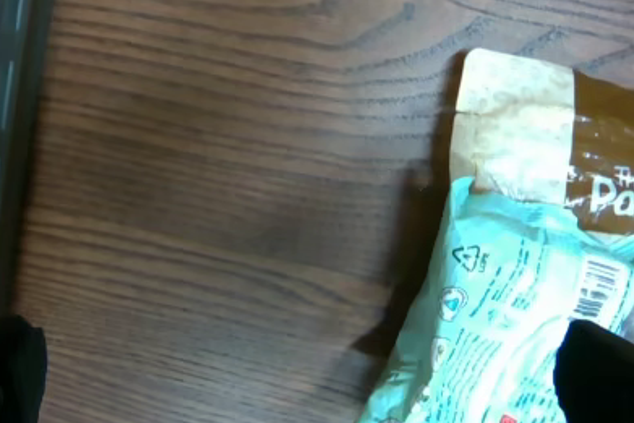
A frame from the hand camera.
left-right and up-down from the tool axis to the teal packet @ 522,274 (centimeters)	8.1 right and 4.2 down
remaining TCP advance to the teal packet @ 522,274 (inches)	2.9
